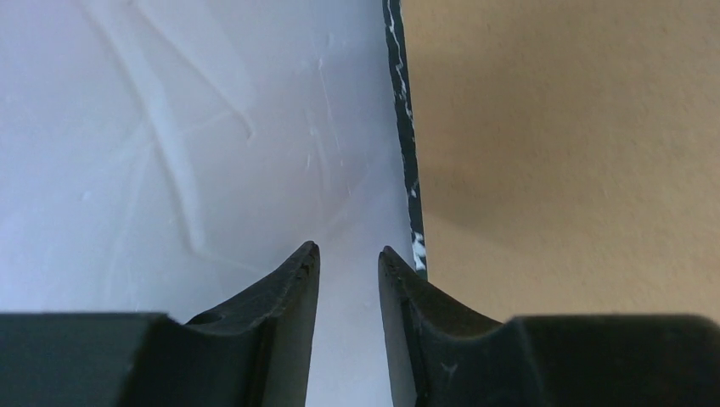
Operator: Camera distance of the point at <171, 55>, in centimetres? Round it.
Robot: Approx. 10 centimetres.
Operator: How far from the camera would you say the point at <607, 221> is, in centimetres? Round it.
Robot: Approx. 12 centimetres.
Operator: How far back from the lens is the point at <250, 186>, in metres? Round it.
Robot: Approx. 0.13 metres.
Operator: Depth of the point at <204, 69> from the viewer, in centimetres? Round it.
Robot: Approx. 11 centimetres.
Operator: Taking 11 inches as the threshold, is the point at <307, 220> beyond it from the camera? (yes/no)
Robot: No.
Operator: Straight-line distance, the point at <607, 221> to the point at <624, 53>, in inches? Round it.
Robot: Approx. 2 inches.
